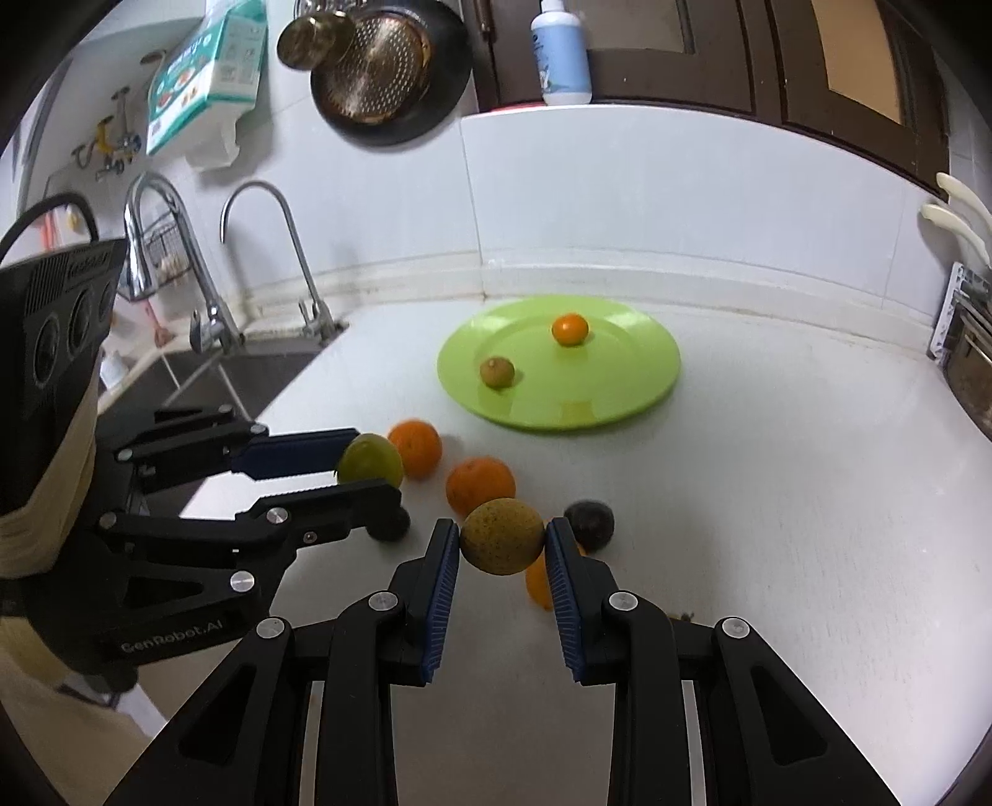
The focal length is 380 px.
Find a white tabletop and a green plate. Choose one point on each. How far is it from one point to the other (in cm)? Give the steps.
White tabletop: pixel (775, 496), depth ≈ 20.3 cm
Green plate: pixel (620, 397), depth ≈ 27.8 cm
Difference in the image plane ≈ 11.5 cm
Depth difference = 27.8 − 20.3 = 7.5 cm
Straight-line distance = √(difference in the image plane² + depth difference²) = √(11.5² + 7.5²) = 13.7 cm
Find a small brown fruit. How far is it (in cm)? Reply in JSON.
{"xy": [496, 372], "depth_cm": 30.2}
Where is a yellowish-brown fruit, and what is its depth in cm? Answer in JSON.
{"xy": [503, 536], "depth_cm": 10.9}
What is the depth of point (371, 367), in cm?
38.5
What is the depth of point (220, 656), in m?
0.16
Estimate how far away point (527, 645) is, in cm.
16.6
